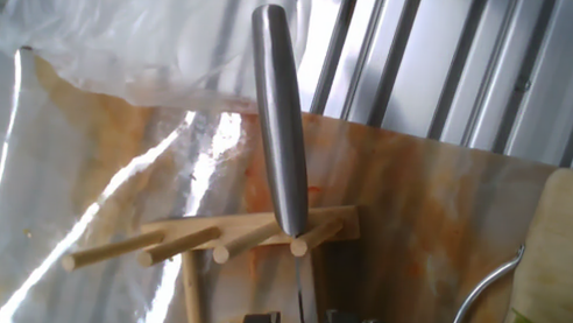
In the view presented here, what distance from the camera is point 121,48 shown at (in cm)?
30.5

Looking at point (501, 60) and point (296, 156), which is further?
point (501, 60)

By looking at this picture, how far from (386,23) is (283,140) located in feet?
0.428

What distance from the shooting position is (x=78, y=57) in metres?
0.309

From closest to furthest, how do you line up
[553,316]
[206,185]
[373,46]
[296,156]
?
[296,156], [553,316], [373,46], [206,185]

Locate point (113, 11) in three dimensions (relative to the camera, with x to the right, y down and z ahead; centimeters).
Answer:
(-9.5, -8.3, 29.7)

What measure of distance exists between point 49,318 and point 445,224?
1.024 ft

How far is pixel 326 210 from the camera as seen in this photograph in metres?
0.348

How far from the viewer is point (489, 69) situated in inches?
12.81

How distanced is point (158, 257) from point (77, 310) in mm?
172

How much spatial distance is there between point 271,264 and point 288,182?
0.120 meters

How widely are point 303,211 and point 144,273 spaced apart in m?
0.178

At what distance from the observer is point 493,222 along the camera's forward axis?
325 mm

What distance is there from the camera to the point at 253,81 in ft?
1.210

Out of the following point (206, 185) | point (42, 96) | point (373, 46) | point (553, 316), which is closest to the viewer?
point (553, 316)

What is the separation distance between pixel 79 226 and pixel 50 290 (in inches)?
2.31

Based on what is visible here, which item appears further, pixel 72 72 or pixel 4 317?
pixel 4 317

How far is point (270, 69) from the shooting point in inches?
10.35

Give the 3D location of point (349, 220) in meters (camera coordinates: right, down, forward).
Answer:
(0.042, 0.039, 0.345)

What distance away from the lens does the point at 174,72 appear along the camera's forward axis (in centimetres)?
33.1

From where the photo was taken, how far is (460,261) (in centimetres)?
33.1

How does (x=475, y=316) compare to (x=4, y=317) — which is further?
(x=4, y=317)

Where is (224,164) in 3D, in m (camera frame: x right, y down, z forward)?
(-0.044, 0.003, 0.376)
